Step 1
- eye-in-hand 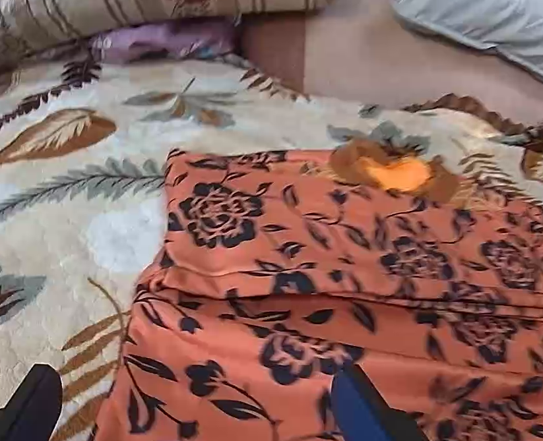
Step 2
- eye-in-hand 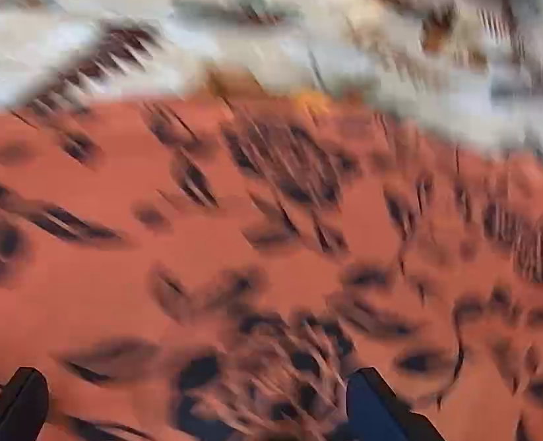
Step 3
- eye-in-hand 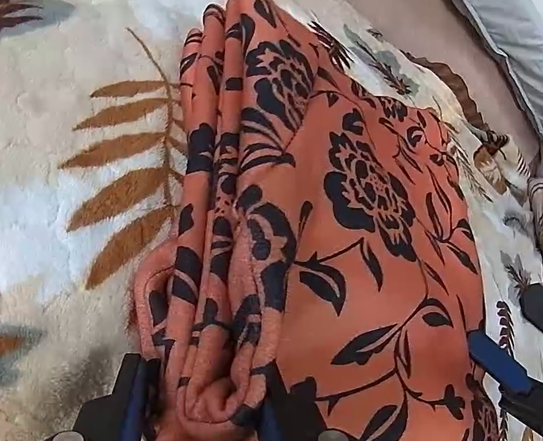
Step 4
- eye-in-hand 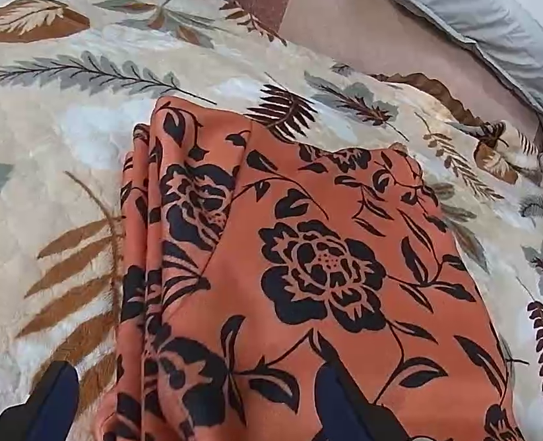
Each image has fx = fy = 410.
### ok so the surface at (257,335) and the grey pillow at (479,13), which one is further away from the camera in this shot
The grey pillow at (479,13).

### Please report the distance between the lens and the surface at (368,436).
Approx. 7.8 centimeters.

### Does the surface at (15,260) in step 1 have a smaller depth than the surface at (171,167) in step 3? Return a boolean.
False

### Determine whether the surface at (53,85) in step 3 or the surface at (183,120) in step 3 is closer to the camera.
The surface at (53,85) in step 3.

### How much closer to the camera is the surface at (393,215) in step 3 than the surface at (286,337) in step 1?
4.4 centimeters.

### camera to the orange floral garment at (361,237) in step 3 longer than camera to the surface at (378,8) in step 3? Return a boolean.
False

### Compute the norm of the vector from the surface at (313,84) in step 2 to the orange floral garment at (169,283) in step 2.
Approx. 24.4 centimeters.

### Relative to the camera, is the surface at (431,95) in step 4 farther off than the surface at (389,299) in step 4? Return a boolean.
True

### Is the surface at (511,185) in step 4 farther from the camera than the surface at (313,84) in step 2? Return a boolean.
True

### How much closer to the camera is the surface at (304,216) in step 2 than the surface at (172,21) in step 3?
4.6 centimeters.

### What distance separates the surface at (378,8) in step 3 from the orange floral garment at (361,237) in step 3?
Approx. 57.5 centimeters.

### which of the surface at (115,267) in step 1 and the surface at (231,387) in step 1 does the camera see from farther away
The surface at (115,267) in step 1.

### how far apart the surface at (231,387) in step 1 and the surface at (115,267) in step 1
Approx. 13.4 centimeters.

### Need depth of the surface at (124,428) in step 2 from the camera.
Approx. 10.5 centimeters.

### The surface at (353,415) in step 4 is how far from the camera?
Approx. 8.6 centimeters.

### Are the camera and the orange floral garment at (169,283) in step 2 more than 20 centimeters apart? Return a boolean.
False

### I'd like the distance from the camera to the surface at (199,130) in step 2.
Approx. 21.8 centimeters.

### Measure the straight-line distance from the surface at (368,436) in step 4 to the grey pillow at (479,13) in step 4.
Approx. 70.4 centimeters.

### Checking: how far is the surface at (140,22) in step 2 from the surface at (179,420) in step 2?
Approx. 35.3 centimeters.

